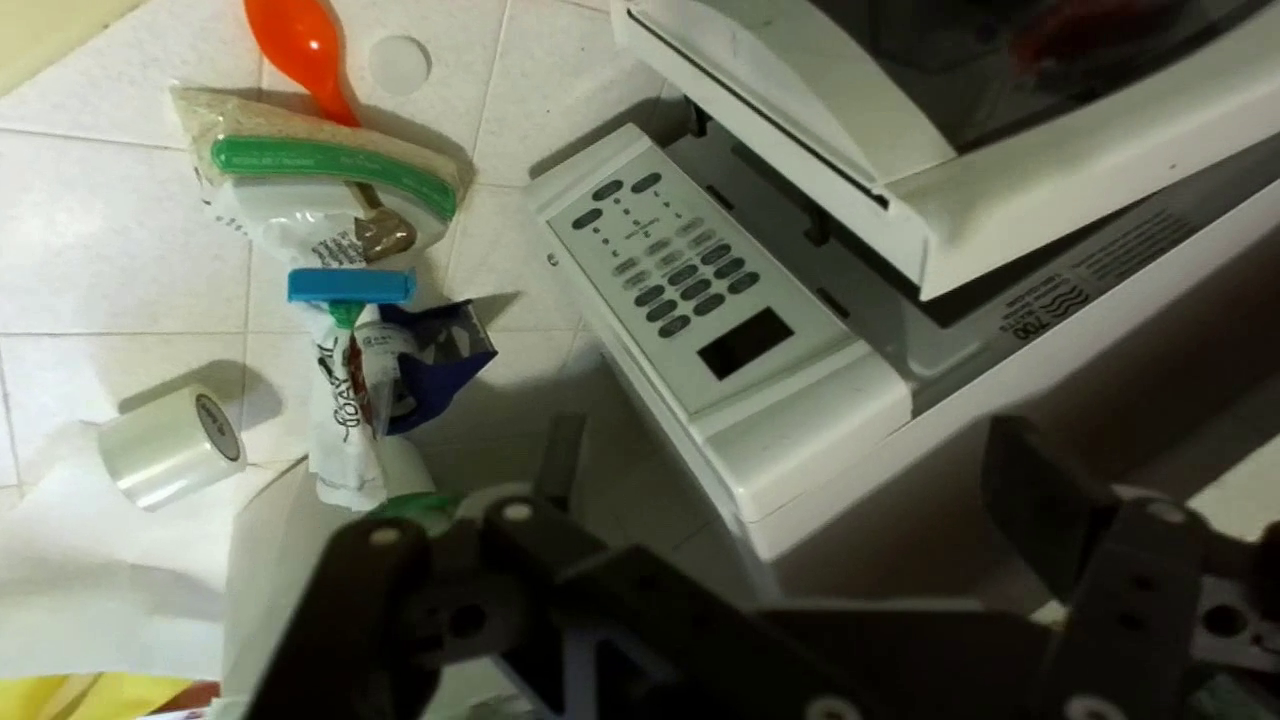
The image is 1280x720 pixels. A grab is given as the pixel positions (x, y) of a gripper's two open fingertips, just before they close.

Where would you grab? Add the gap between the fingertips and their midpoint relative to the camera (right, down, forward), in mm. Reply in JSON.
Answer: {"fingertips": [[100, 469], [245, 423]], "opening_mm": 74, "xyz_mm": [-265, 47, 414]}

